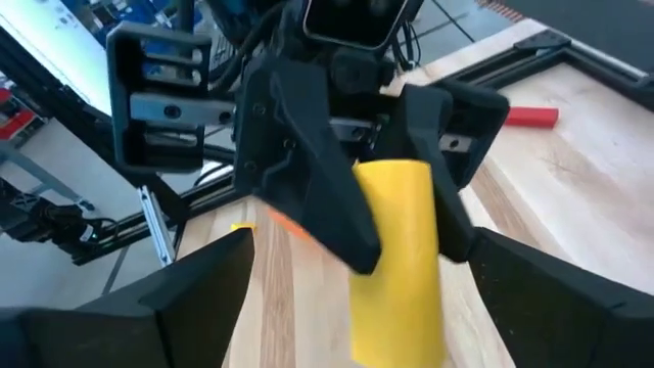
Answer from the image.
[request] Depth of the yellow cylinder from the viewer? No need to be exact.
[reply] 9cm
